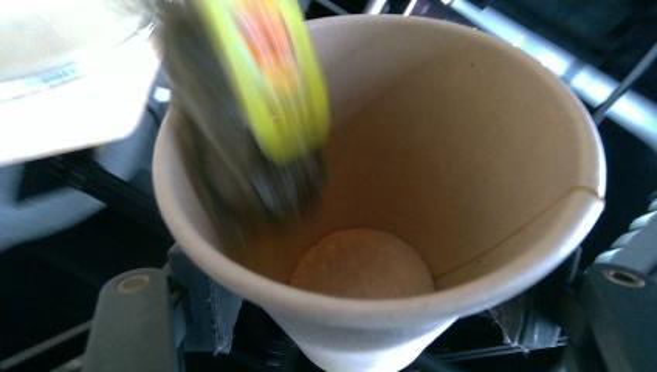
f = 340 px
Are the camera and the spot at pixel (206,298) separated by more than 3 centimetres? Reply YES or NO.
YES
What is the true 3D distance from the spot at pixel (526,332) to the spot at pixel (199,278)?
7.3 centimetres
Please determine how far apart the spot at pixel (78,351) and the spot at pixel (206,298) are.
2.3 centimetres
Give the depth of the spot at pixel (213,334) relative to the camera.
7.5 centimetres
